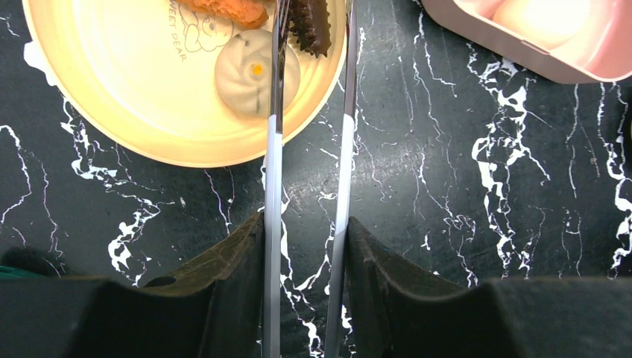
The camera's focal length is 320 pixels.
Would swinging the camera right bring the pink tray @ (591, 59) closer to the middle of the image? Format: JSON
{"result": "yes"}
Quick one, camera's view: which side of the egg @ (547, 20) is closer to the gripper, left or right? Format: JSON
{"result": "left"}
